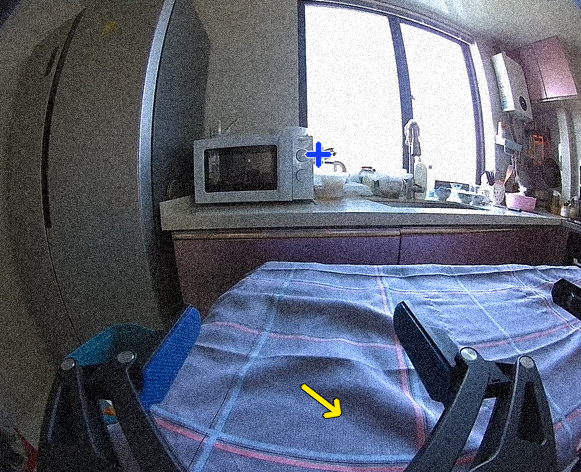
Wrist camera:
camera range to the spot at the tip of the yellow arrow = 15.7 centimeters.
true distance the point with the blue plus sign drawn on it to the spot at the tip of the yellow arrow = 112.5 centimeters.
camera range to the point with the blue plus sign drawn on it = 113.6 centimeters.
